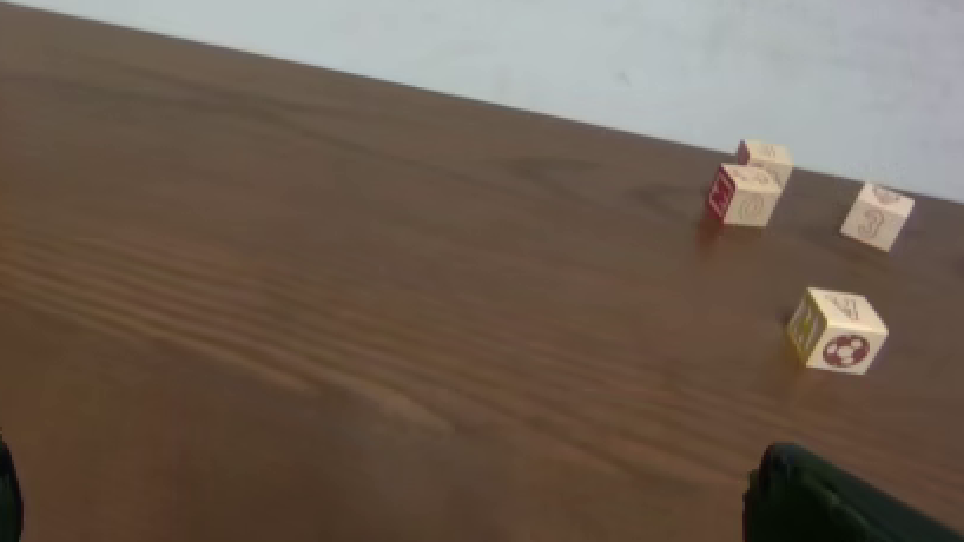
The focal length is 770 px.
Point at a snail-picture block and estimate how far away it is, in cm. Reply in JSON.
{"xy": [837, 331], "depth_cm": 37.2}
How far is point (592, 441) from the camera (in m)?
0.33
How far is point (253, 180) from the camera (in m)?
0.48
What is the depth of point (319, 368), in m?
0.35
